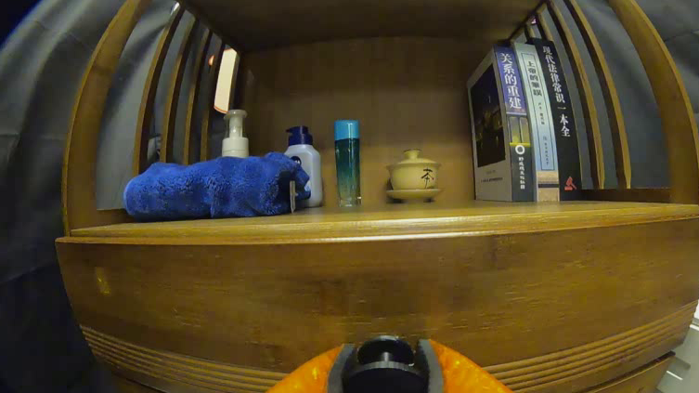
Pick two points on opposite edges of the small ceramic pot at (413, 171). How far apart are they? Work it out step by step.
Physical size ≈ 7.5 cm
Edges: (388, 170), (438, 168)
Size in the image = √((438 − 388)² + (170 − 168)²) = 50 px
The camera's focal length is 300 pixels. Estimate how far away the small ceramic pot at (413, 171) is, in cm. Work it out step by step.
Distance from the camera = focal length × physical size ÷ size in the image = 300 × 7.5 ÷ 50 = 45.0 cm
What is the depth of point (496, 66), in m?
0.341
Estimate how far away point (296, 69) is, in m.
0.500
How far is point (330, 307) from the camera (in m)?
0.149
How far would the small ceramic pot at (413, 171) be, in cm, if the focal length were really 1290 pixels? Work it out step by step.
Distance from the camera = focal length × physical size ÷ size in the image = 1290 × 7.5 ÷ 50 = 193.5 cm
